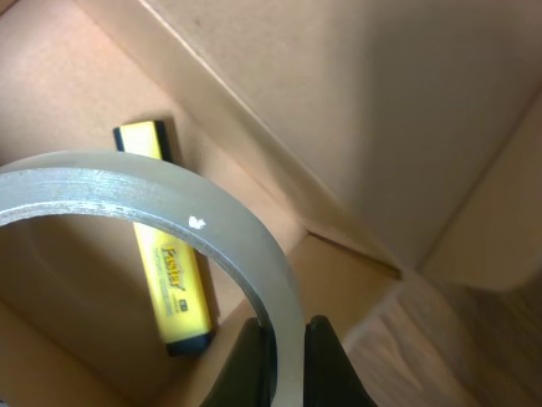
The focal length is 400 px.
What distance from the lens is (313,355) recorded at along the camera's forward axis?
7.6 cm

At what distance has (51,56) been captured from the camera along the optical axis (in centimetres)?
19.3

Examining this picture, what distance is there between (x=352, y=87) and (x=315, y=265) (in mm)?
93

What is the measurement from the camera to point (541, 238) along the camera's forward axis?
115 mm

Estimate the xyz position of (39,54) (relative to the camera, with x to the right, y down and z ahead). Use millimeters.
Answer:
(-109, -71, 192)

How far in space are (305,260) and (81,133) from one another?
0.13 meters

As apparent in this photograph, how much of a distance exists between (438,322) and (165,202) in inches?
8.88

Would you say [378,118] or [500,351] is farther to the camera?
[500,351]

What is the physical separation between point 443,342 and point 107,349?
19.8 cm

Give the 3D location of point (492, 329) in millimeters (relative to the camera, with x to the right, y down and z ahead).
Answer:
(145, 82, 258)

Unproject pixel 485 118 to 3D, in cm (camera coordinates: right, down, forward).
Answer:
(7.5, -3.0, 13.8)

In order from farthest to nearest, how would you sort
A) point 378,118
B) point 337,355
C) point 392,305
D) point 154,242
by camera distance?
point 392,305 → point 154,242 → point 378,118 → point 337,355

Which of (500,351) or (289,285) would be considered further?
(500,351)

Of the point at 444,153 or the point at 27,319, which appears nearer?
the point at 444,153

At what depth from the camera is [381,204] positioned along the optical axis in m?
0.13

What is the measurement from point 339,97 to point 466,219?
0.06m

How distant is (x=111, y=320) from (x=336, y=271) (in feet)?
0.39

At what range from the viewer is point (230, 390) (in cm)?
6.4

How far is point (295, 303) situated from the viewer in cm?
8.9

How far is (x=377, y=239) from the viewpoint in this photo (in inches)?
5.26

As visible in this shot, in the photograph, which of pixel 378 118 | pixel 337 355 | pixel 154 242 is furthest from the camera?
pixel 154 242

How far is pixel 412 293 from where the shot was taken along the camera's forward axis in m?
0.24

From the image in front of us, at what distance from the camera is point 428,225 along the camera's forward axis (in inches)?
5.34
